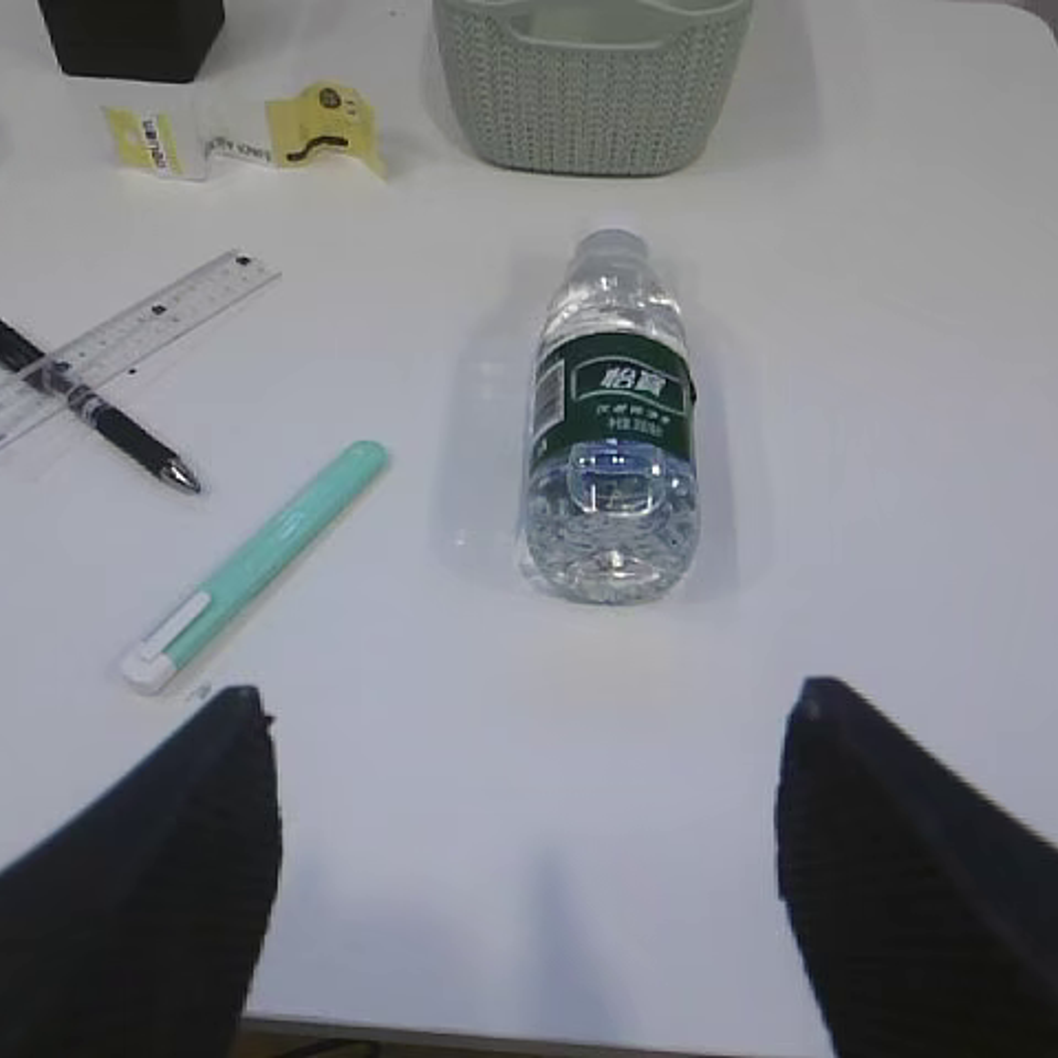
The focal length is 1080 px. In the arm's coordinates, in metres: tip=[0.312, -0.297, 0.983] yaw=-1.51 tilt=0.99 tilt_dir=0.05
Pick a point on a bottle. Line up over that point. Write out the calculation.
Bottle: at (616, 422)
Spot straight below the gripper: (500, 998)
Error right in the picture ≈ 0.039 m
Error up in the picture ≈ 0.171 m
Picture right, in the arm's axes = (cos(yaw), sin(yaw)) = (cos(-1.51), sin(-1.51)) = (0.061, -0.998)
Picture up, in the arm's axes = (-sin(yaw), cos(yaw)) = (0.998, 0.061)
Move = error right × picture right + error up × picture up = 0.039 × (0.061, -0.998) + 0.171 × (0.998, 0.061) = (0.173, -0.028) m
Goal = tip + move = (0.312, -0.297) + (0.173, -0.028) = (0.485, -0.325) m
Length of the move = √(0.173² + (-0.028)²) = 0.175 m
Lined up before moving (within 0.02 m)? 0.175 ≥ 0.02, so no
